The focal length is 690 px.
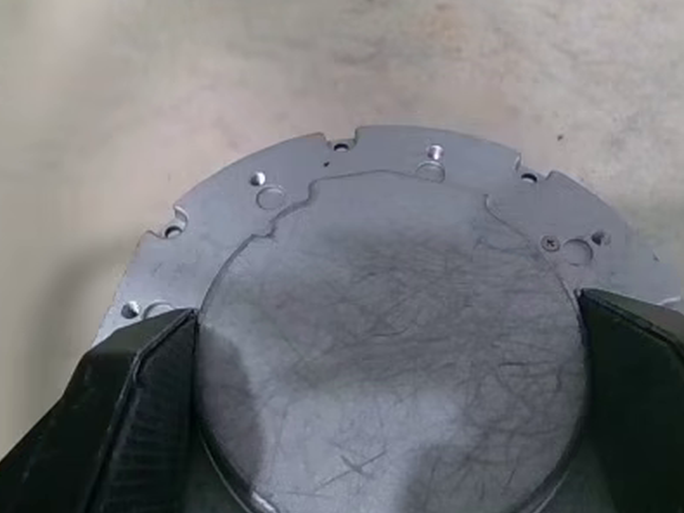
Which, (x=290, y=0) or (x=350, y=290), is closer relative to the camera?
(x=350, y=290)

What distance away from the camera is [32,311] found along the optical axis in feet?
0.470

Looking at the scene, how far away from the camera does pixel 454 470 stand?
3.56 inches

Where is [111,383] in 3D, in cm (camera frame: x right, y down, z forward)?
(-2.6, 1.4, 7.4)

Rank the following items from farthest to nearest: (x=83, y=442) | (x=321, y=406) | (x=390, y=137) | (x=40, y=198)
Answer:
(x=40, y=198)
(x=390, y=137)
(x=321, y=406)
(x=83, y=442)

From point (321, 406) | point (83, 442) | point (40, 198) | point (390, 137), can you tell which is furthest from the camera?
point (40, 198)

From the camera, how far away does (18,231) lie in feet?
0.503

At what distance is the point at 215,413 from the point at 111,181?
0.270ft

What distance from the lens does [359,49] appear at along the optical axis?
0.172m

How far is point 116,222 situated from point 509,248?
0.295 feet

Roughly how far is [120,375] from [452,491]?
45 mm

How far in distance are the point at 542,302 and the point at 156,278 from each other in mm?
61

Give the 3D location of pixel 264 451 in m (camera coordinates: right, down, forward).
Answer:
(-0.011, 0.027, 0.092)

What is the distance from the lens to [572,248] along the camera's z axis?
4.34 inches

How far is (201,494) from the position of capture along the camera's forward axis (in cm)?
9.2

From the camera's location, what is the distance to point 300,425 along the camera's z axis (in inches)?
3.70

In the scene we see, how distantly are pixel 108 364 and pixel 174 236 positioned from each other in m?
0.040

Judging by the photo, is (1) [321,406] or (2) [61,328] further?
(2) [61,328]

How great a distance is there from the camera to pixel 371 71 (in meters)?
0.168

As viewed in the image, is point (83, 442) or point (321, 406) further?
point (321, 406)

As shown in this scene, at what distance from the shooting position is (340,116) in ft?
0.533

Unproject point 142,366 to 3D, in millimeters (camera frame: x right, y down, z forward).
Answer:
(-23, 13, 79)

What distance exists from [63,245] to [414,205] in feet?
0.275
